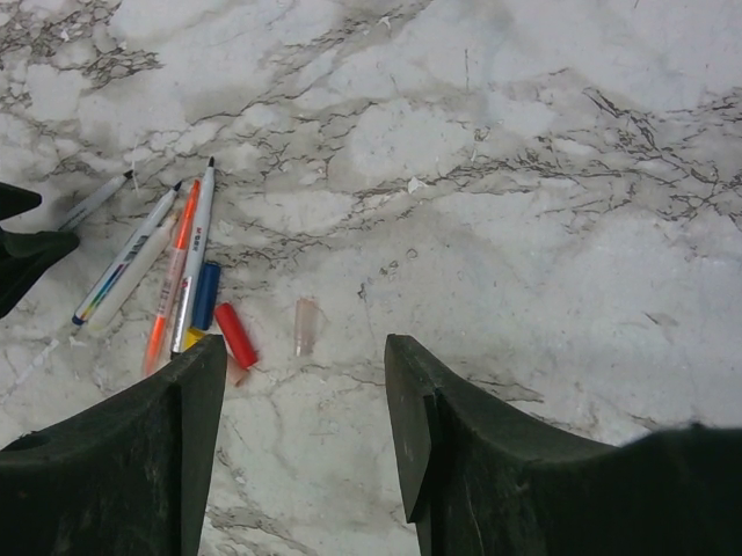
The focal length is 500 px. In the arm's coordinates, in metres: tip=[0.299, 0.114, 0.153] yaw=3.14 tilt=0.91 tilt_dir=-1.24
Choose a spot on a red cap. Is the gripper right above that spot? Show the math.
Red cap: pixel (237, 333)
Spot straight below the gripper: (412, 305)
Gap right in the image ~ -0.110 m
Gap up in the image ~ -0.019 m
Image right, in the arm's axes = (cos(yaw), sin(yaw)) = (cos(3.14), sin(3.14)) = (-1.000, 0.002)
Image up, in the arm's axes = (-sin(yaw), cos(yaw)) = (-0.002, -1.000)
Move = gap right * image right + gap up * image up = -0.110 * (-1.000, 0.002) + (-0.019) * (-0.002, -1.000) = (0.110, 0.019) m
Target = tip + move = (0.299, 0.114) + (0.110, 0.019) = (0.409, 0.133) m
Length of the move = sqrt(0.110**2 + 0.019**2) = 0.112 m
Lined up (within 0.02 m)? 0.112 >= 0.02, so no
